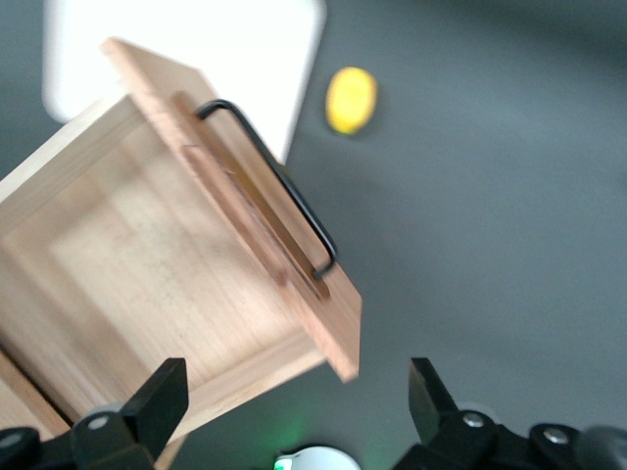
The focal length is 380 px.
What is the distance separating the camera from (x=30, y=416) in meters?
0.354

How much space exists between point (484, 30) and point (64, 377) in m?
0.635

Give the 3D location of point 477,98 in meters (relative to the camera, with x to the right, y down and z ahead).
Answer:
(0.214, -0.184, 0.504)

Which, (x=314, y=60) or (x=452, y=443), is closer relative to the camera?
(x=452, y=443)

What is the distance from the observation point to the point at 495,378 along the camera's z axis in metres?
0.626

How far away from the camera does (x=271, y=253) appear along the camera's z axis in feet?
0.690

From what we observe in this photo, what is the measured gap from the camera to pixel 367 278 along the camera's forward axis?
601mm

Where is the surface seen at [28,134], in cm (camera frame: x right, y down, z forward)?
(-46.5, -16.2, 60.1)

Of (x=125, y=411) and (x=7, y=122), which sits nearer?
(x=125, y=411)

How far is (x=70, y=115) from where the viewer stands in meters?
0.583

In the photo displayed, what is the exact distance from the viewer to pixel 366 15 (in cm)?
49.2

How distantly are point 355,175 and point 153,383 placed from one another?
46.7cm

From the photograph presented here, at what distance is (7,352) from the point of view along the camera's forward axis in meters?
0.388

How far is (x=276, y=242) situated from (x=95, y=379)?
301 mm

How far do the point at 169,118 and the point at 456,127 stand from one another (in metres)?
0.427

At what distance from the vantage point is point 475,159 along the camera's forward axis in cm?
52.7

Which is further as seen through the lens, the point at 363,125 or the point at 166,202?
the point at 363,125
